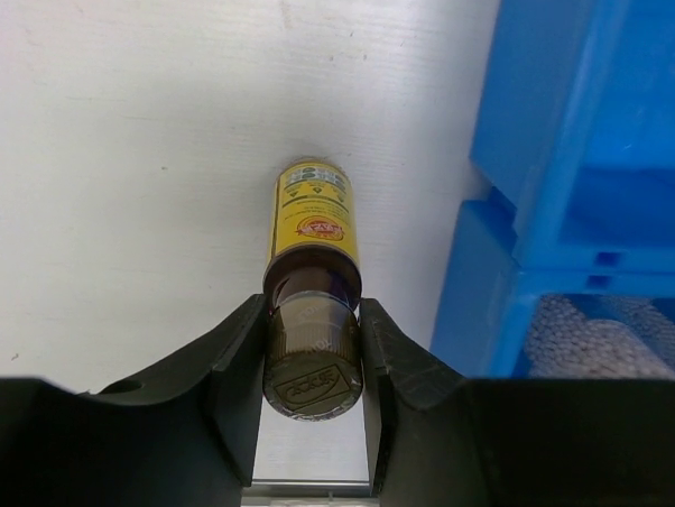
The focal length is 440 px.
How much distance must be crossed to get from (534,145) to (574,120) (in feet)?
0.076

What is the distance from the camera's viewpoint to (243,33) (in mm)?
233

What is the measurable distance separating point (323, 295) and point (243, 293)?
190 mm

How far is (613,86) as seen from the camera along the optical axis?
255 millimetres

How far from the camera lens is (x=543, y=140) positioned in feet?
0.555

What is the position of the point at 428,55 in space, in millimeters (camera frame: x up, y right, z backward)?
(109, 50, -244)

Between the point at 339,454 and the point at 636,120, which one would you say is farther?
the point at 339,454

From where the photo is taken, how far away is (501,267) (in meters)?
0.213

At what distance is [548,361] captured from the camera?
0.220 m

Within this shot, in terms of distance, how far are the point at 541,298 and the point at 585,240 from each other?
6.9 centimetres

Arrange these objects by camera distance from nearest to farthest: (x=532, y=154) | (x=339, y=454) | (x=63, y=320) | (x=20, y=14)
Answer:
(x=532, y=154)
(x=20, y=14)
(x=63, y=320)
(x=339, y=454)

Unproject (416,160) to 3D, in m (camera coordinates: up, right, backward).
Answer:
(0.057, 0.048, -0.272)

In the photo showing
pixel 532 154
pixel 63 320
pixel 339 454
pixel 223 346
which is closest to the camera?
pixel 223 346

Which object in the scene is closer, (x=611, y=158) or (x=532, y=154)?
(x=532, y=154)

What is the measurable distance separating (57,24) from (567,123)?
249mm

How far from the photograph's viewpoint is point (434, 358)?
0.301 feet

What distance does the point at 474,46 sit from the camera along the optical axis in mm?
244

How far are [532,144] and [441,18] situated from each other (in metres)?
0.100

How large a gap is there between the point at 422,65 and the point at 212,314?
0.215 meters

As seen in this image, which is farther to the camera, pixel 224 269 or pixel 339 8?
pixel 224 269

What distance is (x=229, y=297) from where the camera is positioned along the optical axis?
1.021ft

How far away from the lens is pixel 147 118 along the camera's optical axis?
251 millimetres

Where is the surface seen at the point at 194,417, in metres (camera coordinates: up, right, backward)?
(-0.026, -0.023, -0.069)
